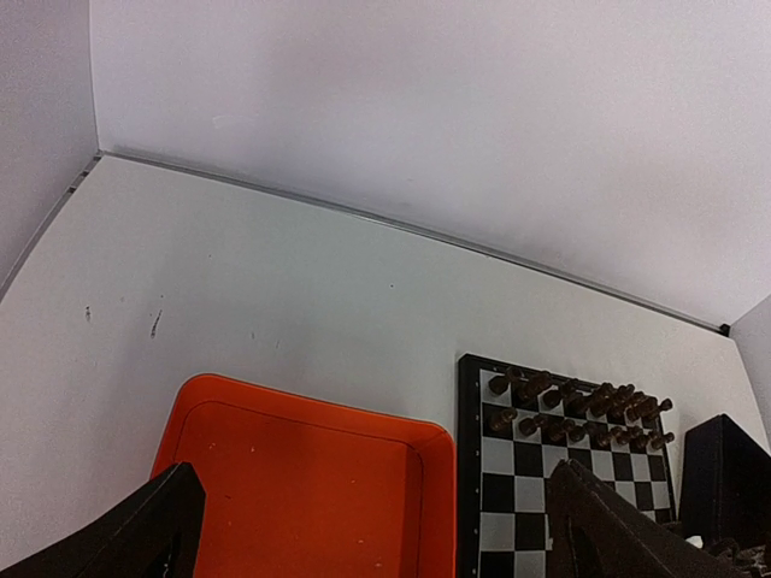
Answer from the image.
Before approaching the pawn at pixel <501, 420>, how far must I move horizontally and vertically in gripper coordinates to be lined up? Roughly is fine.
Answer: To center the pawn at pixel <501, 420> on the tool axis, the gripper moves 106 millimetres to the right and 151 millimetres down.
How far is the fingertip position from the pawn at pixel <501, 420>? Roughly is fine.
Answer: Around 254 millimetres to the pawn at pixel <501, 420>.
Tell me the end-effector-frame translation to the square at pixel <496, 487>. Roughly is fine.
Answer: It's 99 millimetres to the right, 186 millimetres down and 133 millimetres forward in the gripper's frame.
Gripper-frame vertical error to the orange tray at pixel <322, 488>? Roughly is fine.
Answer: You'd move 161 millimetres down.
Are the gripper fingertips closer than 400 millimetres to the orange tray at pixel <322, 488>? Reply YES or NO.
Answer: YES
